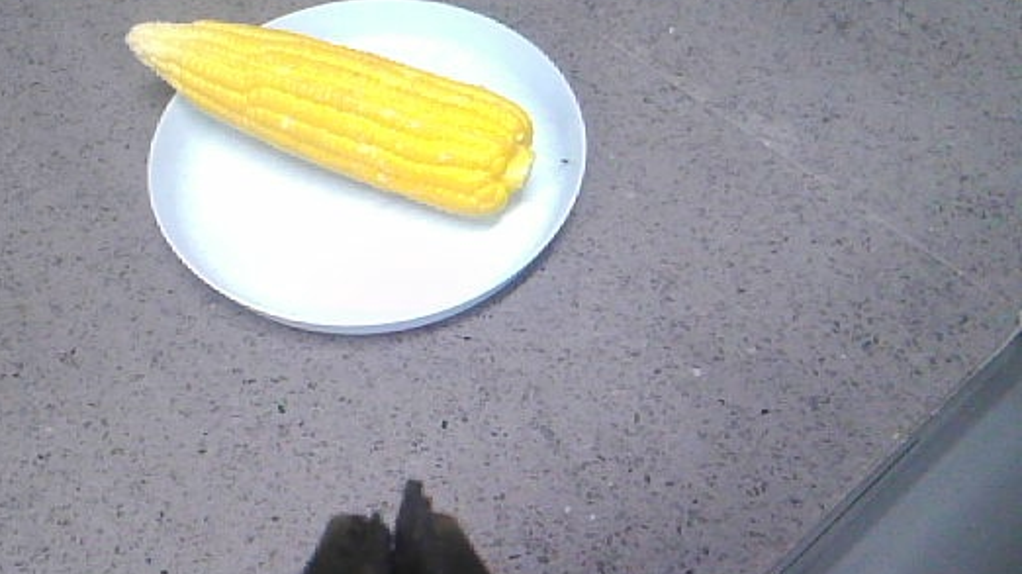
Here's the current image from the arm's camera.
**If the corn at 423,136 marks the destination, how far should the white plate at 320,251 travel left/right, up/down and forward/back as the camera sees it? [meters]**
0.042 metres to the right / 0.041 metres up / 0.026 metres back

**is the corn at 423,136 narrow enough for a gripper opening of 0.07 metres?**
yes

